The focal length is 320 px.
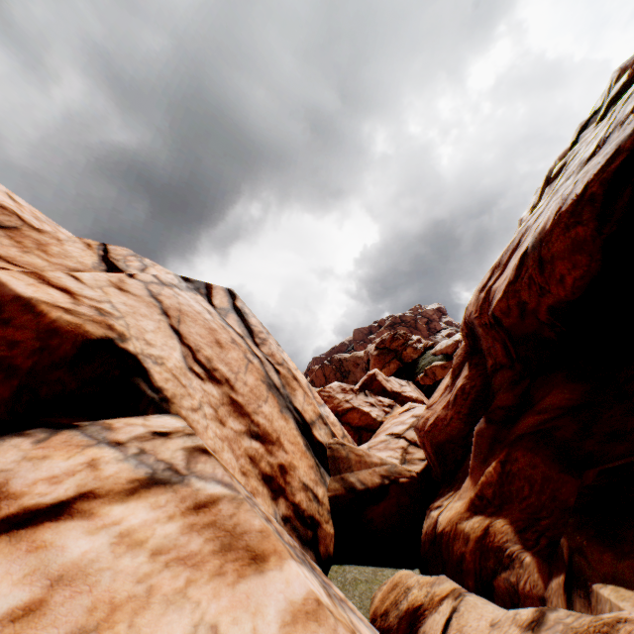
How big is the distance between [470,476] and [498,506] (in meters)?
1.61

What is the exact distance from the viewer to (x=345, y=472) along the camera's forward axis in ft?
40.5

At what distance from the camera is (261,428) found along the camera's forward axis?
10414 mm

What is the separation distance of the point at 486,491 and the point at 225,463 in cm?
598

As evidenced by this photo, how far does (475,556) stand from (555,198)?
25.1 feet

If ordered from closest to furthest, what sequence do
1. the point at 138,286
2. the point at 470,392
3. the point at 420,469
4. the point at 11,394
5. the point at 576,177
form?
the point at 11,394 < the point at 576,177 < the point at 138,286 < the point at 470,392 < the point at 420,469

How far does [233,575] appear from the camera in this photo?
135 inches

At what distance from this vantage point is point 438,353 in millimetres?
56188

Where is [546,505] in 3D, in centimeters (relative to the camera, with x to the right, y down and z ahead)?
(400, 330, 554)

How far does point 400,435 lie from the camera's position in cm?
1830

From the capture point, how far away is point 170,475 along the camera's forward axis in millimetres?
4766

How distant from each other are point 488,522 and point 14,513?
24.4 feet

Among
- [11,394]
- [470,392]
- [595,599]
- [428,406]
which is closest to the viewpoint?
[595,599]

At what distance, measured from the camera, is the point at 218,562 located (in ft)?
11.7

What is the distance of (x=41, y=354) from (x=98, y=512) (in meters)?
3.53

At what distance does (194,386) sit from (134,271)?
5589mm

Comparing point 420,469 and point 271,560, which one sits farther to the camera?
point 420,469

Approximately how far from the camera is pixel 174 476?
15.6ft

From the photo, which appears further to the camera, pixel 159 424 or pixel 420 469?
pixel 420 469

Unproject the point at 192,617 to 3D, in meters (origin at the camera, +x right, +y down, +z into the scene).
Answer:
(-1.17, 2.83, 2.98)

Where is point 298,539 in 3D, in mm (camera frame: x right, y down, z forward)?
(-516, 6259, 8922)

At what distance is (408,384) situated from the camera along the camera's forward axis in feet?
120
